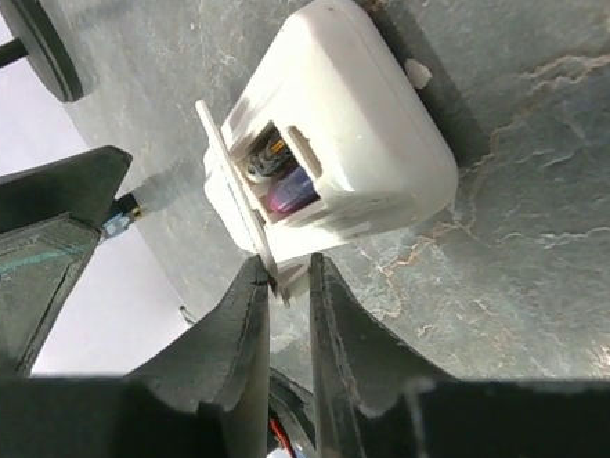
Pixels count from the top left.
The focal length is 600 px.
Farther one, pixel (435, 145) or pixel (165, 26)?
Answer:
Pixel (165, 26)
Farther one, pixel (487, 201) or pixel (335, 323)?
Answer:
Pixel (487, 201)
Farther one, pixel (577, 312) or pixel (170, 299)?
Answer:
Pixel (170, 299)
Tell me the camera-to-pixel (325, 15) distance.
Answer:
11.2 cm
